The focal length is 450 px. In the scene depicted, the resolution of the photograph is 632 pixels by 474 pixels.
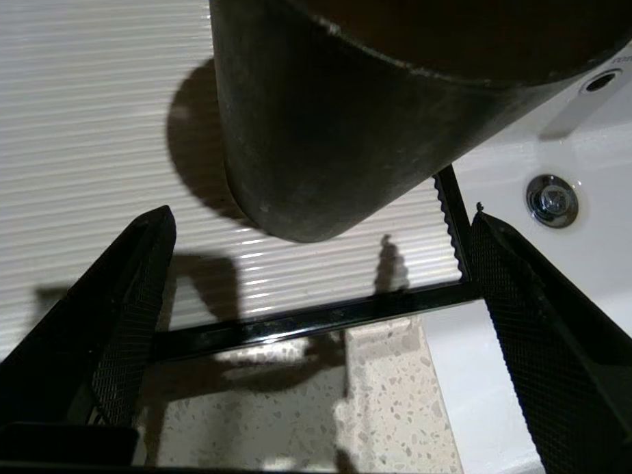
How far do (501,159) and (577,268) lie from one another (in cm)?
13.1

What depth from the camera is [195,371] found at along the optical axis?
211 millimetres

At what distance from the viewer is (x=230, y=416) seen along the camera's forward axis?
20.8 centimetres

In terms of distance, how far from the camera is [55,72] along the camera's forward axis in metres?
0.217

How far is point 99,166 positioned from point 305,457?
17.1 centimetres

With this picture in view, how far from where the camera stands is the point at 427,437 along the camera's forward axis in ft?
0.734

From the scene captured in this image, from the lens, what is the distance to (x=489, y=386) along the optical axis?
0.369 meters

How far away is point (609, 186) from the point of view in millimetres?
457

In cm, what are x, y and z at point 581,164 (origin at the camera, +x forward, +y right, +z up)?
(44.3, 25.4, 7.0)

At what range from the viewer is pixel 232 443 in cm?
20.5

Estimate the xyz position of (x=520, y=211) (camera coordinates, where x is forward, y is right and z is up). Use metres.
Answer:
(0.435, 0.194, 0.024)

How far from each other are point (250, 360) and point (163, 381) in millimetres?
43

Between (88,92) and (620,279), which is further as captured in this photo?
(620,279)

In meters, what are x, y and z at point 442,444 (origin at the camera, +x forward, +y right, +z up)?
(0.224, 0.063, -0.104)

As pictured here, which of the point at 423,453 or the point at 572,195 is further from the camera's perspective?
the point at 572,195

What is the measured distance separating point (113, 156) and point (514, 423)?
1.159 feet

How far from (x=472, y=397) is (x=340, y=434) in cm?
19.0

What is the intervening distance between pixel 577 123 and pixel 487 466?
297 mm

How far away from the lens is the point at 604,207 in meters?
0.453

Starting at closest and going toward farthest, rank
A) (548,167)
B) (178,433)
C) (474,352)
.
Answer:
(178,433)
(474,352)
(548,167)

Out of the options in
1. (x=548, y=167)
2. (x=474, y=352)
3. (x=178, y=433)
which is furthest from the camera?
(x=548, y=167)

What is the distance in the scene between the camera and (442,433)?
226 millimetres

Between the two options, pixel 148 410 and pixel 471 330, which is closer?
pixel 148 410
